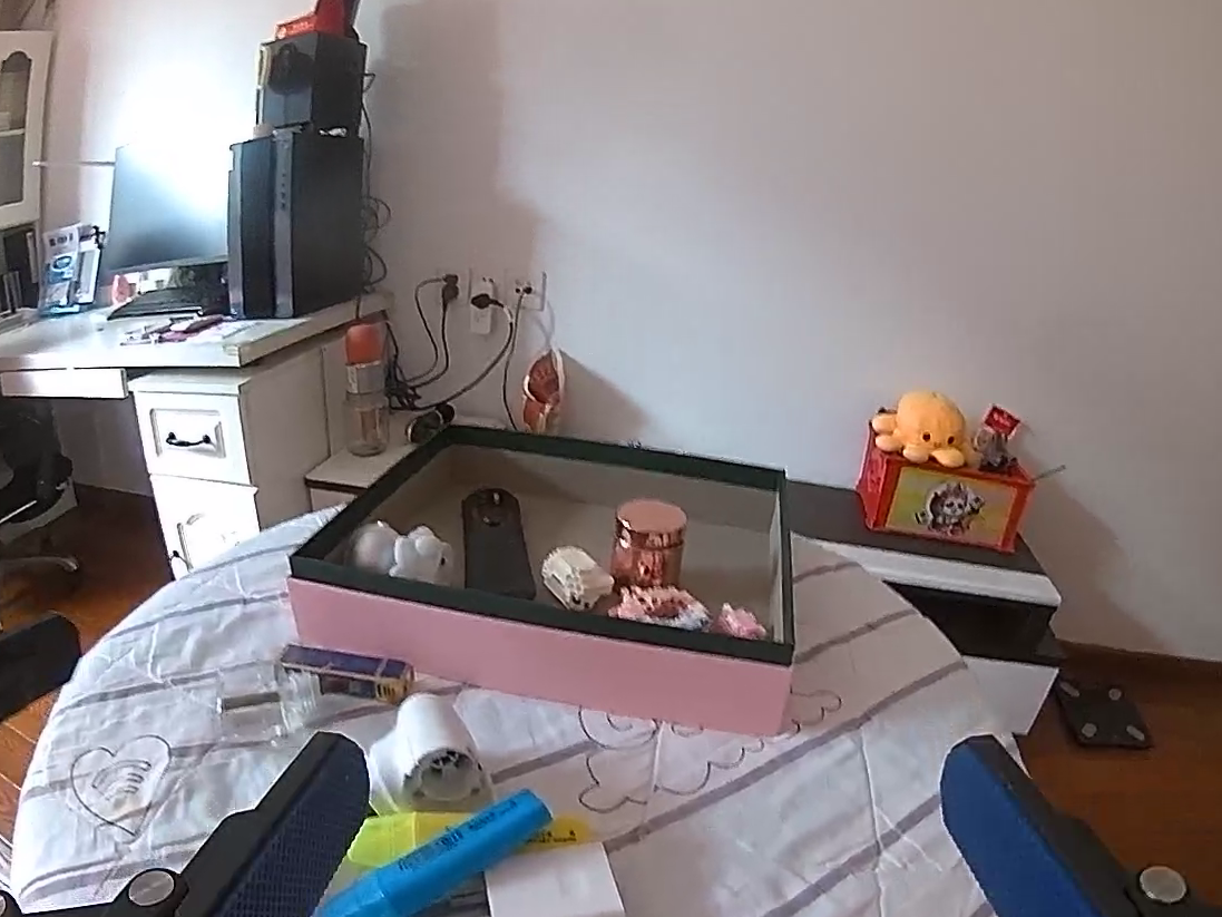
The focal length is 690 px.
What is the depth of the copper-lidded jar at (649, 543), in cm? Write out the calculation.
True size ≈ 4.4 cm
Edges: (614, 539), (683, 548)
Size in the image = √((683 - 614)² + (548 - 539)²) = 70 px
Distance from the camera = focal length × true size / size in the image = 690 × 4.4 / 70 = 43.4 cm
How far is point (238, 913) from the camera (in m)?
0.063
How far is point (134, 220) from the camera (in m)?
1.236
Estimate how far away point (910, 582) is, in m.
1.144
